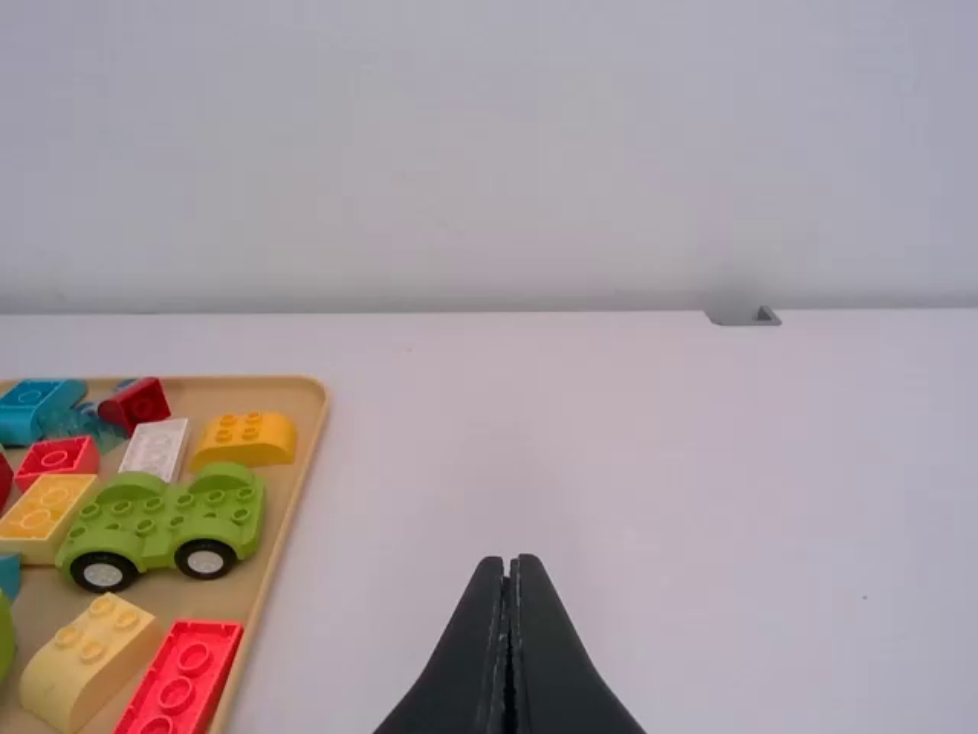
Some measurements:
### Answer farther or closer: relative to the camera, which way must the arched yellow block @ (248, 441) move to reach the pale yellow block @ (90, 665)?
closer

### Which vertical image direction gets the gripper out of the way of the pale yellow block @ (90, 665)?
up

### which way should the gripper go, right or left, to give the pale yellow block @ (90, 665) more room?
right

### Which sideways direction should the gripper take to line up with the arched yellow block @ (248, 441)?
left

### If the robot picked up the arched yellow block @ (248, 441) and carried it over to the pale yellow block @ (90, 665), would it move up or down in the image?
down

